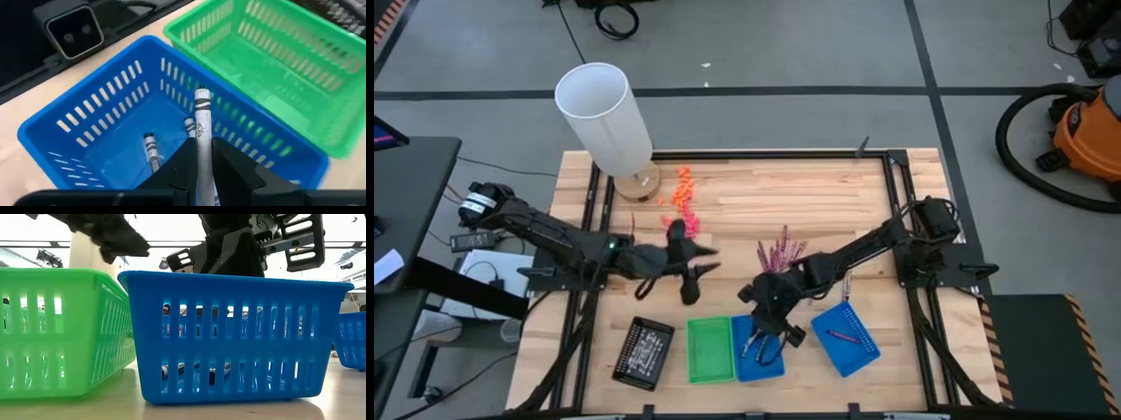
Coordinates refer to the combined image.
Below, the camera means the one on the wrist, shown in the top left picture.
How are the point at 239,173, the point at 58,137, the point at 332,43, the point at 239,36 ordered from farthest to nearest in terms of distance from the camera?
the point at 239,36 → the point at 332,43 → the point at 58,137 → the point at 239,173

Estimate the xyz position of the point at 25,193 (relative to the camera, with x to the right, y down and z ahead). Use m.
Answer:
(-0.118, 0.069, 0.158)

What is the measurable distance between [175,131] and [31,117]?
0.10 meters

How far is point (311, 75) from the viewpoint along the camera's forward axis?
0.21 metres

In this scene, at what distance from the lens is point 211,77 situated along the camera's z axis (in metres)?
0.14

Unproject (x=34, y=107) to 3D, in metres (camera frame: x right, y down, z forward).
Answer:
(-0.137, 0.005, 0.196)

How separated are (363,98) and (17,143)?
27.6cm

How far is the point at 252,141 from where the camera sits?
0.15m

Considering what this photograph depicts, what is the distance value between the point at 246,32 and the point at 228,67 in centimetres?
4.9

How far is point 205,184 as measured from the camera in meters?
0.10

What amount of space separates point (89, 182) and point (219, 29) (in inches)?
7.24

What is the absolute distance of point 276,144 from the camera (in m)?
0.14

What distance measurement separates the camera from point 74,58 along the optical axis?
0.708ft

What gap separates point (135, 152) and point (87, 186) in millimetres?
50

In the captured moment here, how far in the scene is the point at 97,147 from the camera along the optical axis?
173 mm

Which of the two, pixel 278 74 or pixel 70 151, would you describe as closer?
pixel 70 151

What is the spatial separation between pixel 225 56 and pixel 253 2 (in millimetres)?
59

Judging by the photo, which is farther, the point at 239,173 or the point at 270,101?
the point at 270,101

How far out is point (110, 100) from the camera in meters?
0.17

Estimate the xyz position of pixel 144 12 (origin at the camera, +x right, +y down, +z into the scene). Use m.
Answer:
(-0.047, -0.112, 0.265)

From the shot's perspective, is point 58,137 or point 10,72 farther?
point 10,72

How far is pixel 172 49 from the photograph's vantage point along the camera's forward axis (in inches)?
6.24

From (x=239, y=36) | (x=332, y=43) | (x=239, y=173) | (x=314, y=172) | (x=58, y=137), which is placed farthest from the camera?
(x=239, y=36)
